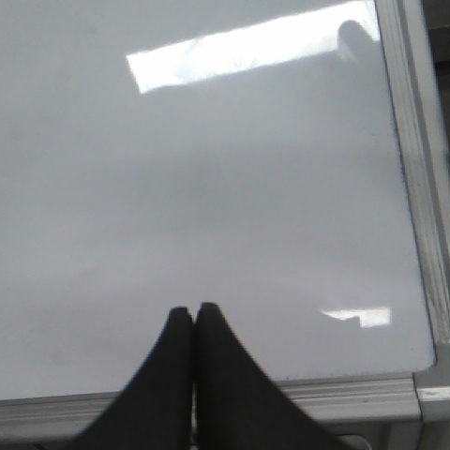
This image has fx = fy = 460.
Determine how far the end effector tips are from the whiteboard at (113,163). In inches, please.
5.5 inches
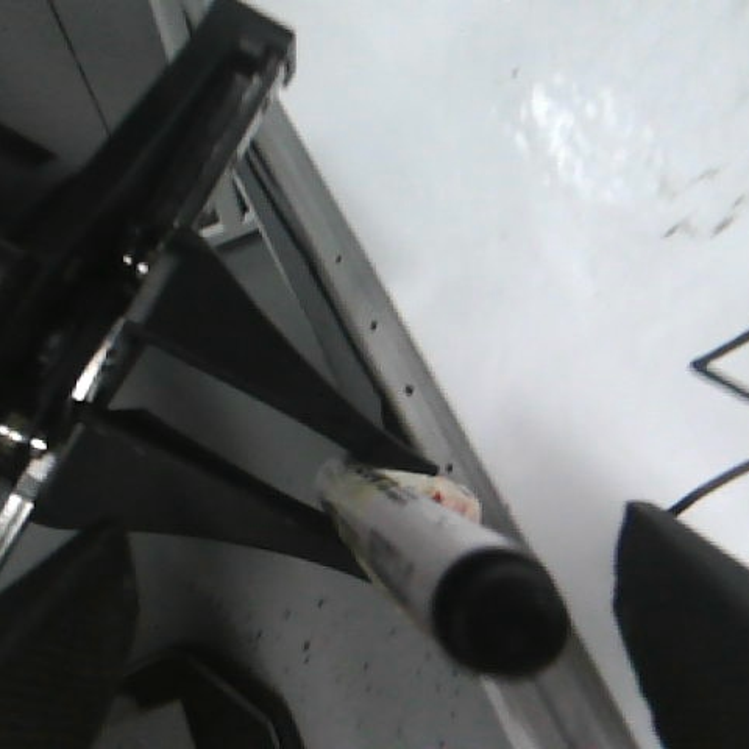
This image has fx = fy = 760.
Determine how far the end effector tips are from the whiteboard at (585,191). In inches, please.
6.4 inches
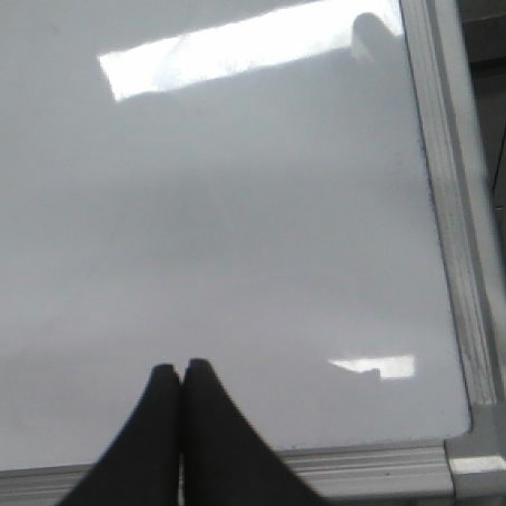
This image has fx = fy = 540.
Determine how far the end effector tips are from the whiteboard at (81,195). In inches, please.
5.4 inches
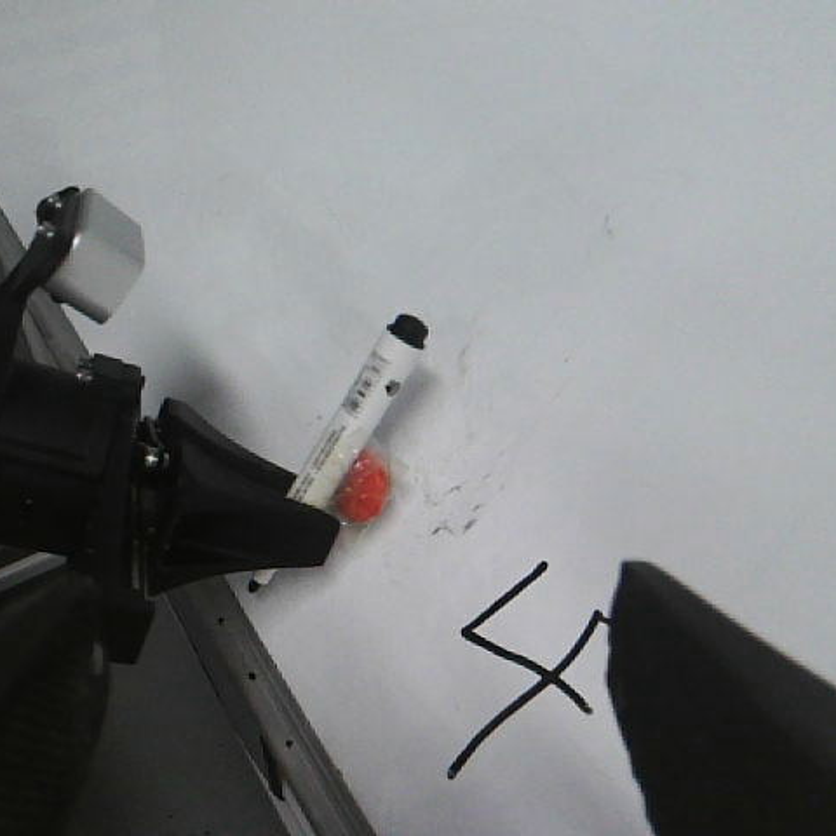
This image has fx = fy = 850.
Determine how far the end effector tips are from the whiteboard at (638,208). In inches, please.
9.2 inches
